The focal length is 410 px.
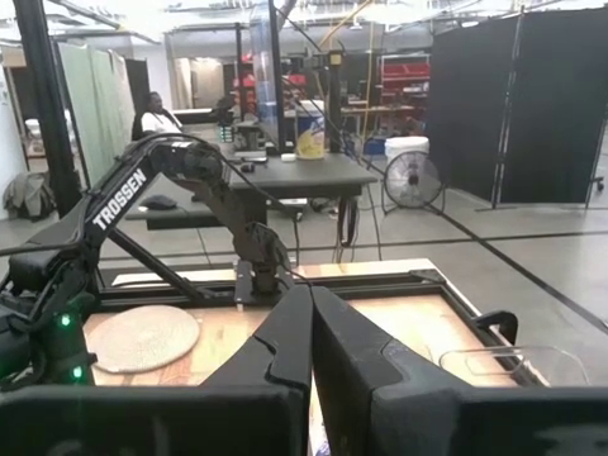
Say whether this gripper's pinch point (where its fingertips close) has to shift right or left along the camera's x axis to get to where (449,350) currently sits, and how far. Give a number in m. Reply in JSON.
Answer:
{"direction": "right", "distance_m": 0.236}

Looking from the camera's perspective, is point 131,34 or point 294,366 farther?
point 131,34

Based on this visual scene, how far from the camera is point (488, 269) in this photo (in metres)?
2.827

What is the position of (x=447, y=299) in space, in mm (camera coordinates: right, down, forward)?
(282, 142, 837)

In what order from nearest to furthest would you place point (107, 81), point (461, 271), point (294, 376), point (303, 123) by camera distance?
point (294, 376)
point (303, 123)
point (461, 271)
point (107, 81)

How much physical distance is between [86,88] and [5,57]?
731 mm

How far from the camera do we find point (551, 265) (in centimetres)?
285.5

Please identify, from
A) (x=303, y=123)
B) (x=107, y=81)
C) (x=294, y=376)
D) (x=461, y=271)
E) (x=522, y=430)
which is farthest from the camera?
(x=107, y=81)

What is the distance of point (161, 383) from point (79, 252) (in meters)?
0.288

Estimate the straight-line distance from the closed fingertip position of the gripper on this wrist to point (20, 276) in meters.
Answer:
0.421

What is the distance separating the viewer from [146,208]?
49.13 inches

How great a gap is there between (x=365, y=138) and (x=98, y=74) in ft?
9.768

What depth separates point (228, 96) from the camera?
436.7 centimetres

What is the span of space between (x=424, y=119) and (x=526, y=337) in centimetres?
311.6

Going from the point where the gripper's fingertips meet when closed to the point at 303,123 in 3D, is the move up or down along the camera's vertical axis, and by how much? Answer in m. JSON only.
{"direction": "up", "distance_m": 0.406}

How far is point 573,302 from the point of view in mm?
2423

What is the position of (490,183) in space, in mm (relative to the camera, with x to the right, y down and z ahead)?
(1745, -423, 4005)

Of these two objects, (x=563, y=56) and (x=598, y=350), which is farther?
(x=563, y=56)

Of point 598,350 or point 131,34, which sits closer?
point 598,350

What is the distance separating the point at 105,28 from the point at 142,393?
5344 mm

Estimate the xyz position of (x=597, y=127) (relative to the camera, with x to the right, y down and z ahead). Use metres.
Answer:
(2.446, -0.844, 3.633)

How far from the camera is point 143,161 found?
50.4 cm

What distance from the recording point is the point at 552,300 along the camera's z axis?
244.9cm

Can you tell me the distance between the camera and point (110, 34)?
443.0 cm

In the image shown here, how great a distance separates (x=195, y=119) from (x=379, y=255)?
8.905ft

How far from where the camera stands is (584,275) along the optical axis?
2.720 m

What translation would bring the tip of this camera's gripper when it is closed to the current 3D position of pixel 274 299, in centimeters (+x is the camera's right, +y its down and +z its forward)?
(-6.3, 12.6, 72.0)
